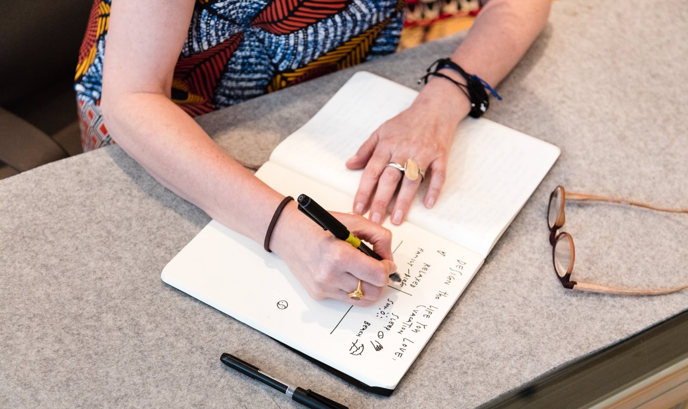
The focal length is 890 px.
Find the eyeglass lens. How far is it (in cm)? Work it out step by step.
Location: (563, 254)
Edge pixels: (561, 277), (564, 234)
Size in the image = sqrt((564 - 561)^2 + (277 - 234)^2) = 43 px
Actual size: about 4.1 cm
Distance from the camera = focal length * actual size / size in the image = 890 * 4.1 / 43 = 84.9 cm
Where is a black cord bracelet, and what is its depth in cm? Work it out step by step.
Location: (466, 88)
Edge pixels: (432, 63), (489, 103)
Size in the image = sqrt((489 - 432)^2 + (103 - 63)^2) = 70 px
Actual size: about 7.6 cm
Distance from the camera = focal length * actual size / size in the image = 890 * 7.6 / 70 = 96.6 cm
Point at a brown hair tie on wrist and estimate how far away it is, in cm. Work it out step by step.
Location: (274, 222)
Edge pixels: (263, 248), (287, 196)
Size in the image = sqrt((287 - 263)^2 + (248 - 196)^2) = 57 px
Actual size: about 5.3 cm
Distance from the camera = focal length * actual size / size in the image = 890 * 5.3 / 57 = 82.8 cm
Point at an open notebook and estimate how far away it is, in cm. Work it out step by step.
Location: (415, 242)
Edge pixels: (228, 314), (547, 143)
Size in the image = sqrt((547 - 228)^2 + (314 - 143)^2) = 362 px
Actual size: about 34.4 cm
Distance from the camera = focal length * actual size / size in the image = 890 * 34.4 / 362 = 84.6 cm
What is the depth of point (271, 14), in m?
0.976
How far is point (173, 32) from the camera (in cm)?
87.5
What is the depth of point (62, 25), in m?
1.067
